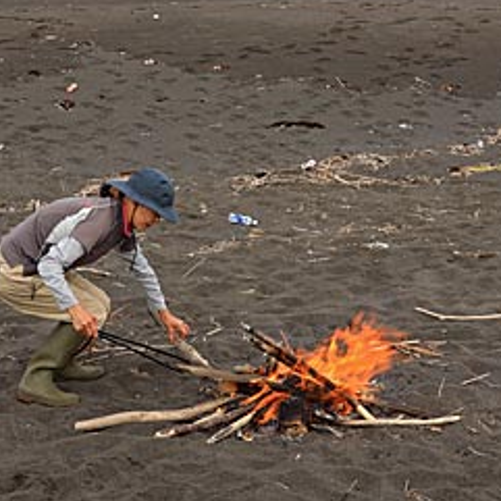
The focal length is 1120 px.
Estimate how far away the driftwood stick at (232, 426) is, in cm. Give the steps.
Opposite edges: (207, 443), (254, 414)
True span ≈ 24.1 cm
Span in pixels = √((254 - 207)² + (443 - 414)²) = 55 px
Distance from the camera = focal length · true span / span in pixels = 1120 · 24.1 / 55 = 490.8 cm
